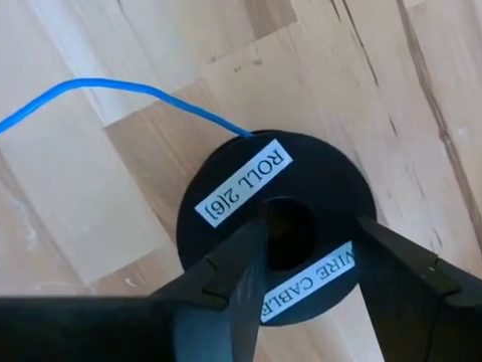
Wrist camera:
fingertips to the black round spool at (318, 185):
1.6 centimetres.
